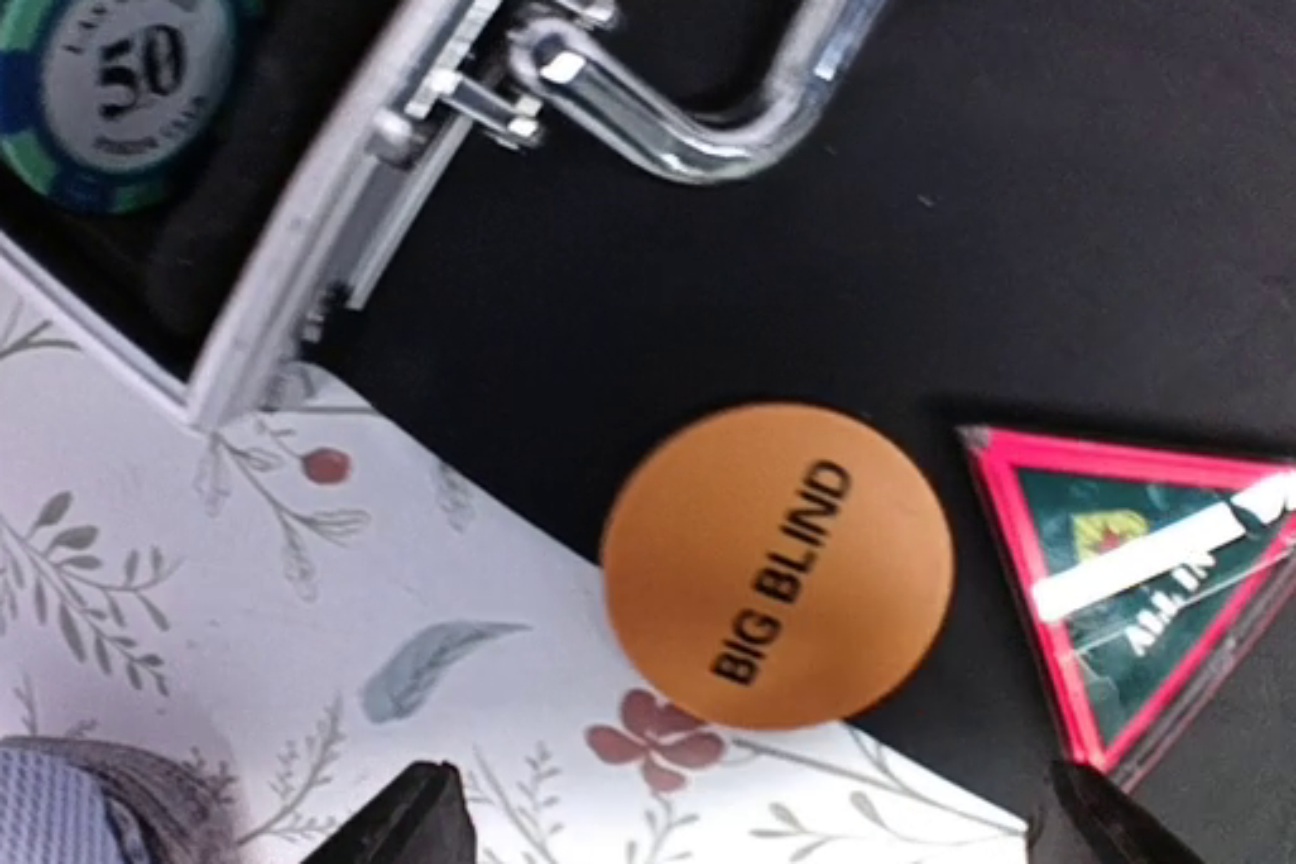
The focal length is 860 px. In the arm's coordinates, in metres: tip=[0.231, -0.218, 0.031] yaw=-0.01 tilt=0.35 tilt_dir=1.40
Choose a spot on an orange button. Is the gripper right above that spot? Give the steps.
Orange button: pixel (774, 562)
Going straight down, the gripper lands at: (741, 717)
Offset right in the image ≈ 0.005 m
Offset up in the image ≈ 0.025 m
Image right, in the arm's axes = (cos(yaw), sin(yaw)) = (cos(-0.01), sin(-0.01)) = (1.000, -0.010)
Image up, in the arm's axes = (-sin(yaw), cos(yaw)) = (0.010, 1.000)
Move = offset right * image right + offset up * image up = 0.005 * (1.000, -0.010) + 0.025 * (0.010, 1.000) = (0.005, 0.025) m
Target = tip + move = (0.231, -0.218) + (0.005, 0.025) = (0.236, -0.193) m
Distance to move = sqrt(0.005^2 + 0.025^2) = 0.025 m
Lined up (within 0.02 m)? 0.025 >= 0.02, so no
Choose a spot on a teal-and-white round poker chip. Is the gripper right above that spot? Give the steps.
Teal-and-white round poker chip: pixel (117, 39)
Going straight down, the gripper lands at: (741, 717)
Offset right in the image ≈ -0.075 m
Offset up in the image ≈ 0.094 m
Image right, in the arm's axes = (cos(yaw), sin(yaw)) = (cos(-0.01), sin(-0.01)) = (1.000, -0.010)
Image up, in the arm's axes = (-sin(yaw), cos(yaw)) = (0.010, 1.000)
Move = offset right * image right + offset up * image up = -0.075 * (1.000, -0.010) + 0.094 * (0.010, 1.000) = (-0.074, 0.095) m
Target = tip + move = (0.231, -0.218) + (-0.074, 0.095) = (0.157, -0.123) m
Distance to move = sqrt((-0.074)^2 + 0.095^2) = 0.120 m
Lined up (within 0.02 m)? 0.120 >= 0.02, so no
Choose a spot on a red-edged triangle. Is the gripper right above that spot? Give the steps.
Red-edged triangle: pixel (1155, 562)
Going straight down, the gripper lands at: (741, 717)
Offset right in the image ≈ 0.062 m
Offset up in the image ≈ 0.022 m
Image right, in the arm's axes = (cos(yaw), sin(yaw)) = (cos(-0.01), sin(-0.01)) = (1.000, -0.010)
Image up, in the arm's axes = (-sin(yaw), cos(yaw)) = (0.010, 1.000)
Move = offset right * image right + offset up * image up = 0.062 * (1.000, -0.010) + 0.022 * (0.010, 1.000) = (0.062, 0.021) m
Target = tip + move = (0.231, -0.218) + (0.062, 0.021) = (0.293, -0.197) m
Distance to move = sqrt(0.062^2 + 0.021^2) = 0.065 m
Lined up (within 0.02 m)? 0.065 >= 0.02, so no
